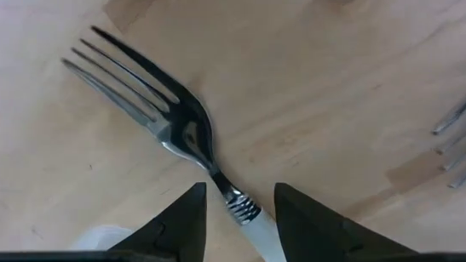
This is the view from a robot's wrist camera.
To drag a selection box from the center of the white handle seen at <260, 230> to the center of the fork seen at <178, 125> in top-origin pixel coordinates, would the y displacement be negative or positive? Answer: Negative
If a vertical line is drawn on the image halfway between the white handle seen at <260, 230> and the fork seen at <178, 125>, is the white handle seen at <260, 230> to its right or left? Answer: Right
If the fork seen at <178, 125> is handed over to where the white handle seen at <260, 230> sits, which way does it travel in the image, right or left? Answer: Right
